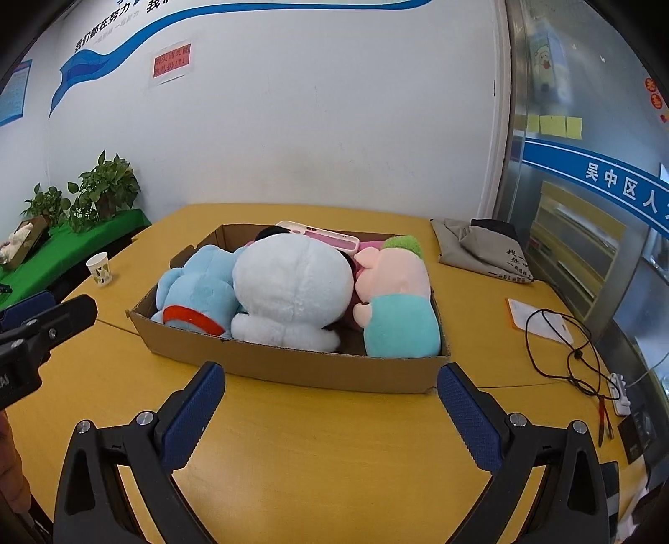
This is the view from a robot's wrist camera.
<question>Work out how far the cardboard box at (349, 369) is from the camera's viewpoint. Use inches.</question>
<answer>11.2 in.</answer>
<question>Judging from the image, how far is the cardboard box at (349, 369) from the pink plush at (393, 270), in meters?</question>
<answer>0.131 m.</answer>
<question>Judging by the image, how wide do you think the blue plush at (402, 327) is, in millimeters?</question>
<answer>88 mm.</answer>
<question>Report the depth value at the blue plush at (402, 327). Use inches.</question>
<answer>11.2 in.</answer>
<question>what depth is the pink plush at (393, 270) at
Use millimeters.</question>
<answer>314 mm.</answer>
